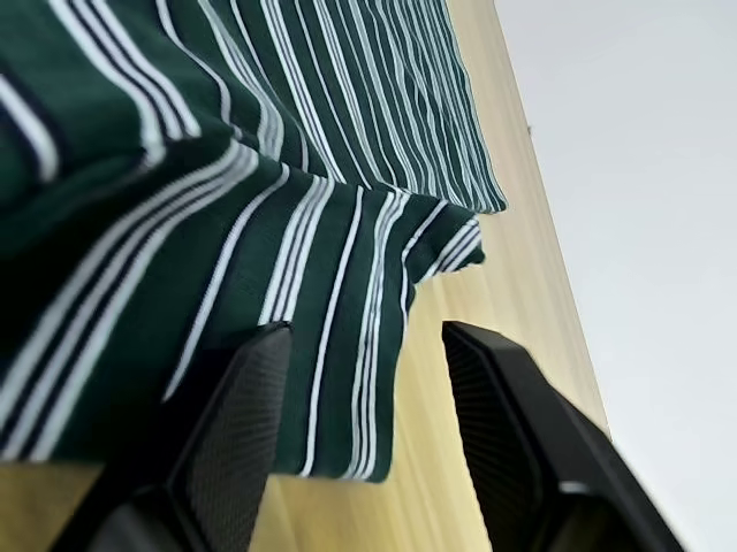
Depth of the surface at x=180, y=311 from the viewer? 3.2 inches
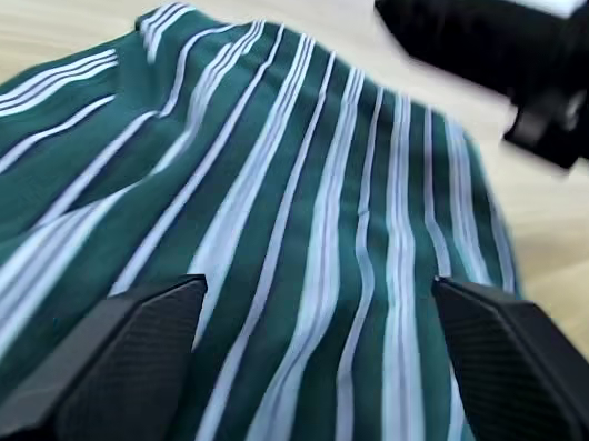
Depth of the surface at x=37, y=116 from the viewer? 5.6 inches
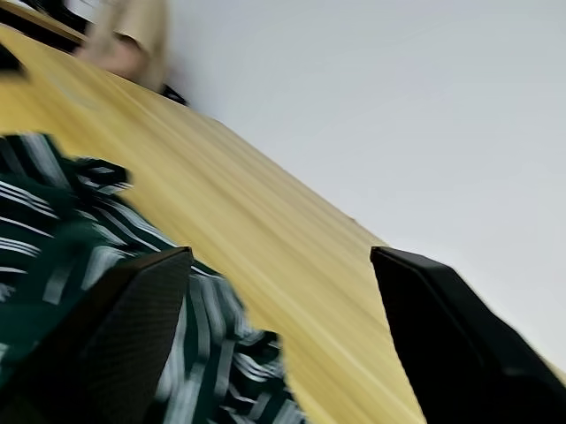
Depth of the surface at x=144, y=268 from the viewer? 2.8 inches
